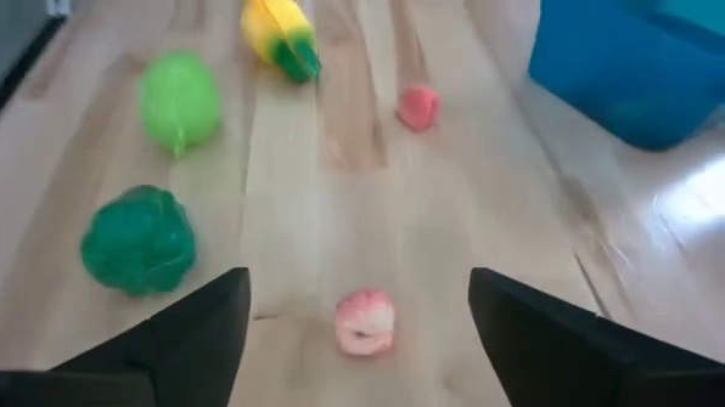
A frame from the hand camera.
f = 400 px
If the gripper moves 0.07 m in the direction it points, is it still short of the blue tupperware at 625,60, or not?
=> Yep.
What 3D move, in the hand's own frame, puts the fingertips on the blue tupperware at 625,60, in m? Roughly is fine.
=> 0.16 m to the right, 0.06 m up, 0.14 m forward.
